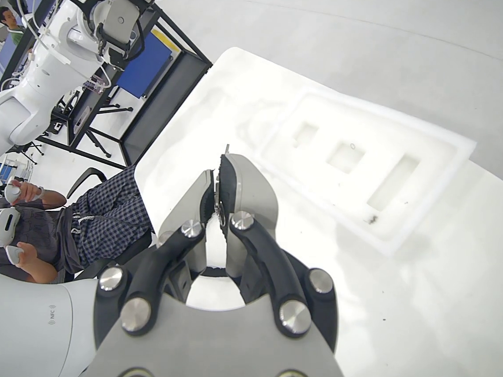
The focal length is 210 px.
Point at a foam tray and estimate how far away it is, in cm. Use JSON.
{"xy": [395, 175], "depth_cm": 31.8}
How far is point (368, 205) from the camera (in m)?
0.326
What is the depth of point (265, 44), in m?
1.496
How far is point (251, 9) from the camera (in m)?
1.709
